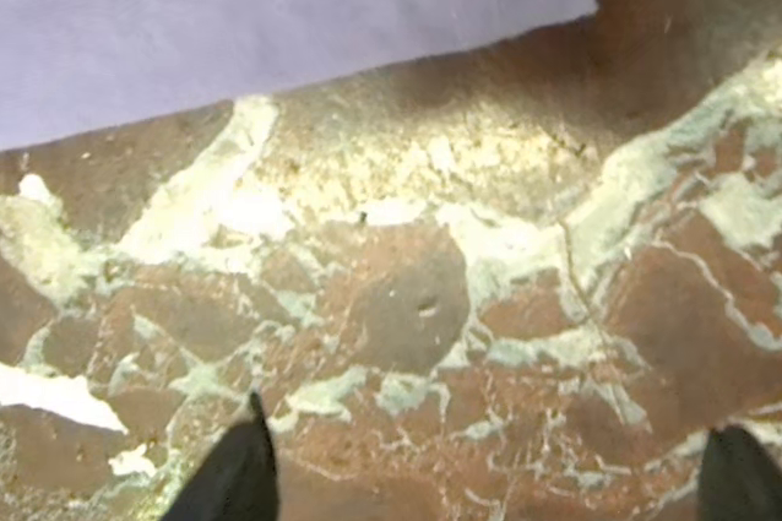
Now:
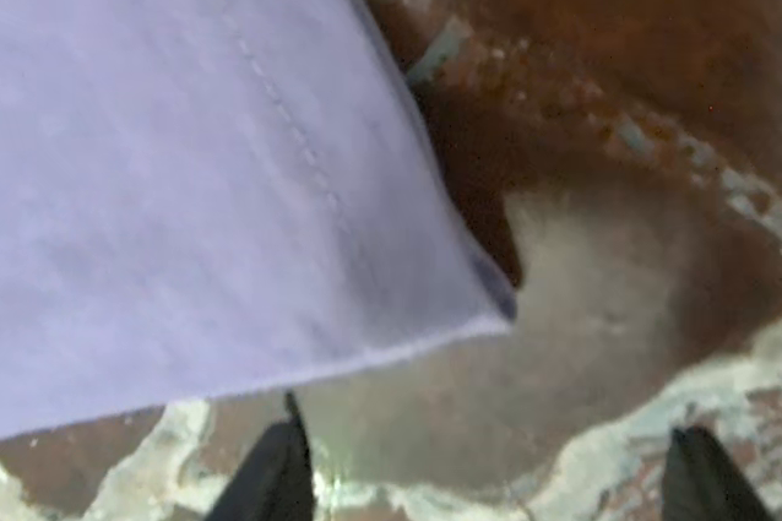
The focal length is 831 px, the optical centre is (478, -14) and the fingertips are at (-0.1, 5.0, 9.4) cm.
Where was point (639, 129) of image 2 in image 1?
out of view
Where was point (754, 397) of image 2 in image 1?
out of view
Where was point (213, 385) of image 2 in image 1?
[297, 73]
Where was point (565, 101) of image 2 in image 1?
out of view
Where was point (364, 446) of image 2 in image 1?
[419, 159]
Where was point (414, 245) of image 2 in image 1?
out of view
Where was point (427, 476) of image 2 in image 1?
[476, 189]
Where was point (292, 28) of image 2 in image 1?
out of view
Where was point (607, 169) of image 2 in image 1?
out of view
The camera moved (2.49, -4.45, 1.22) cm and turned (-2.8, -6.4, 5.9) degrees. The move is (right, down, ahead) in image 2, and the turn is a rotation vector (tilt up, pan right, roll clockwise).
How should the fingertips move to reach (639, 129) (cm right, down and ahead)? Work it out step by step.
In image 1: out of view, so can't triangulate
Depth ≈ 9.6 cm
Right of the camera ≈ 1.9 cm
Down from the camera ≈ 1.5 cm
Offset = (right, down, depth) − fingertips = (1.9, 1.5, 9.6) − (-0.1, 5.0, 9.4) = (2.0, -3.5, 0.2) cm
Would closing now pinch that exact spot? no
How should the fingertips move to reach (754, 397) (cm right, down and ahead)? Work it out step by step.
In image 1: out of view, so can't triangulate
Depth ≈ 10.7 cm
Right of the camera ≈ 3.6 cm
Down from the camera ≈ 5.0 cm
Offset = (right, down, depth) − fingertips = (3.6, 5.0, 10.7) − (-0.1, 5.0, 9.4) = (3.7, 0.0, 1.3) cm
Would closing now pinch that exact spot? maybe
